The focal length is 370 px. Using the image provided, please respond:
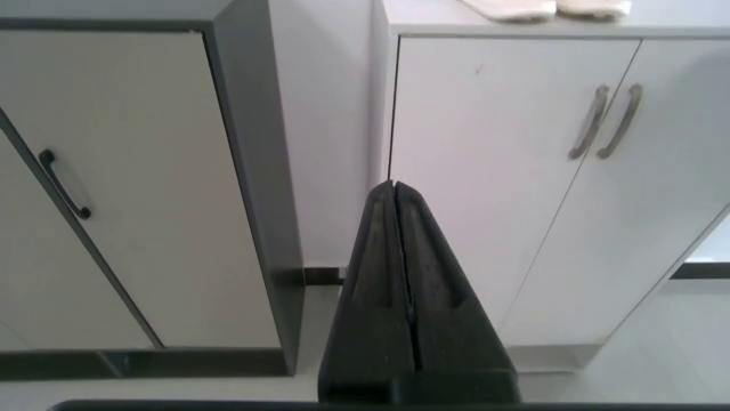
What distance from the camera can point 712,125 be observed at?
39.6 centimetres

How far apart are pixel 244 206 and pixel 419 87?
263 millimetres

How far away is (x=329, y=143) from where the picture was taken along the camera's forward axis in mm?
700

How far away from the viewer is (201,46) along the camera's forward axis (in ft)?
1.134

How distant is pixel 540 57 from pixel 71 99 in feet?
1.521

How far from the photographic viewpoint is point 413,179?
0.441 metres

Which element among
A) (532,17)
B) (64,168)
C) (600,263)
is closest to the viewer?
(532,17)

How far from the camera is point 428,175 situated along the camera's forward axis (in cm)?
43.8

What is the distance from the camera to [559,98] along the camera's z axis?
0.372m

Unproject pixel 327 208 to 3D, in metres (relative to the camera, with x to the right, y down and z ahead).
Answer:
(-0.076, -0.008, 0.813)

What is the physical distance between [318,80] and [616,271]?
22.21 inches

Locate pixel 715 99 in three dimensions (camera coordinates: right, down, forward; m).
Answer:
(0.361, -0.115, 0.375)

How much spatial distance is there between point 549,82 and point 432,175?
0.497 ft

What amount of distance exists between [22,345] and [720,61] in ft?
3.570

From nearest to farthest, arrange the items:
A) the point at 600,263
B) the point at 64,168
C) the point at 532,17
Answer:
the point at 532,17, the point at 64,168, the point at 600,263

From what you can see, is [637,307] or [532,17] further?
[637,307]

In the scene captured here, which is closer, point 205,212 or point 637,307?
point 205,212

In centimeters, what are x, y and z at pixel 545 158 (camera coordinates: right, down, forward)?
(20.9, -6.1, 42.2)

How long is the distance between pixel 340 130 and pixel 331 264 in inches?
14.81

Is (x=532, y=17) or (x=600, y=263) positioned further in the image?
(x=600, y=263)

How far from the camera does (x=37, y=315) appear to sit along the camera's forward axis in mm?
619

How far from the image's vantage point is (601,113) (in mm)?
371

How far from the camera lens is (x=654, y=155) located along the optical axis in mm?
422
